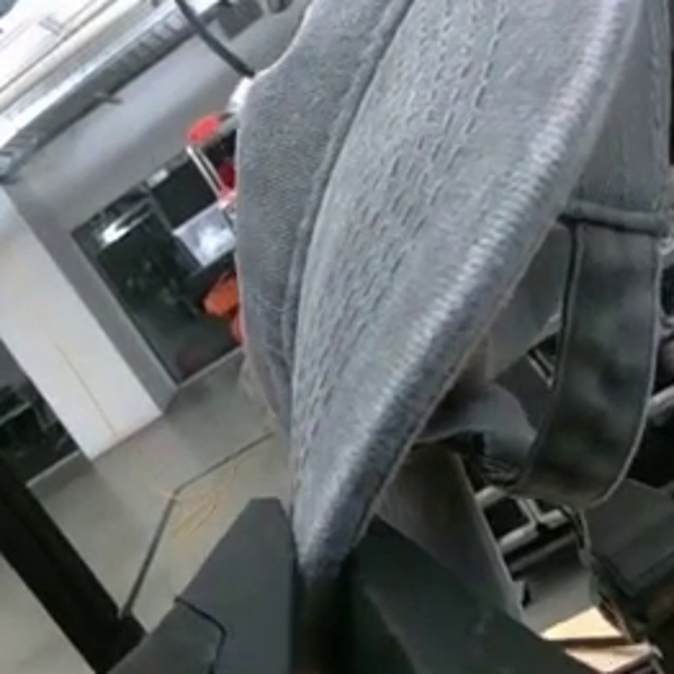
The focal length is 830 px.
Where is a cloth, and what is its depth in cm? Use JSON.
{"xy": [459, 191], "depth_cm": 8.9}
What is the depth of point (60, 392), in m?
5.78
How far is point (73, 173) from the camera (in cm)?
546.8
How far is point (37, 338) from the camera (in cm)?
571.9
